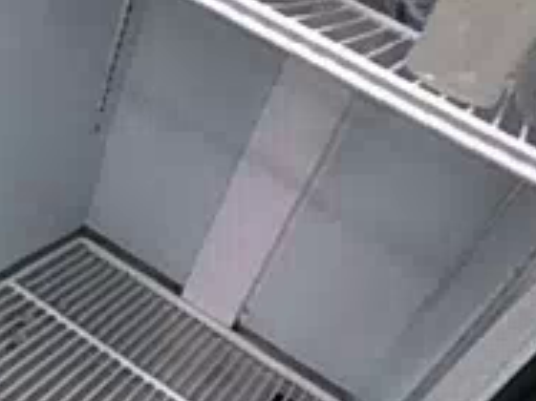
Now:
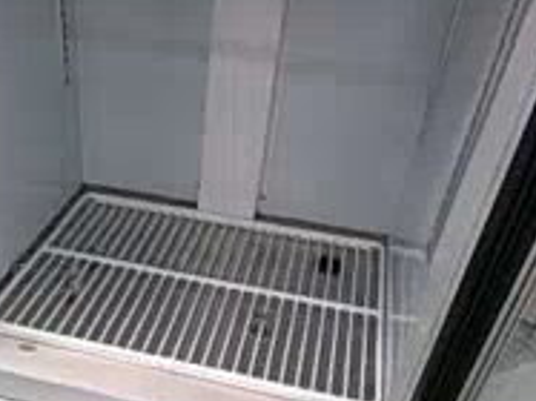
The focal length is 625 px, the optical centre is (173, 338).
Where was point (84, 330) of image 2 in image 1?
[3, 388]
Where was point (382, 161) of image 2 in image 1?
[371, 327]
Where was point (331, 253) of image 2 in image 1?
[289, 393]
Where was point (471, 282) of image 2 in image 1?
out of view
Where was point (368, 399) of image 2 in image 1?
out of view
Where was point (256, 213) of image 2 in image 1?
[235, 323]
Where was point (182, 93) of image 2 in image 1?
[204, 182]
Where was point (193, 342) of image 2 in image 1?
out of view
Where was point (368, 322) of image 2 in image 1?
out of view
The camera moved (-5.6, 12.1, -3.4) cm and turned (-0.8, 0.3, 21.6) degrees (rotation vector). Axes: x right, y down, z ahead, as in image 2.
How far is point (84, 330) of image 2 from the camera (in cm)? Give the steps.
Same point in image 1: (3, 388)
Lens distortion: small
Without the rotation = (3, 388) rotated by (0.8, -0.3, -21.6) degrees = (29, 439)
Shift in y = 439 - 330 = 109 px
Pixels from centre = 439 - 338 = 101 px
Depth = (focal length × move down - pixels from centre × move ahead) / shift = (625 × 12.1 - 101 × (-3.4)) / 109 = (7562.5 - (-343.4)) / 109 = 7905.9 / 109 = 72.5 cm
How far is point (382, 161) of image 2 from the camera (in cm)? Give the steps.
Same point in image 1: (371, 327)
Lens distortion: small
Without the rotation = (371, 327) rotated by (0.8, -0.3, -21.6) degrees = (348, 247)
Shift in y = 247 - 161 = 86 px
Pixels from centre = 247 - 338 = -91 px
Depth = (focal length × move down - pixels from centre × move ahead) / shift = (625 × 12.1 - (-91) × (-3.4)) / 86 = (7562.5 - 309.4) / 86 = 7253.1 / 86 = 84.3 cm
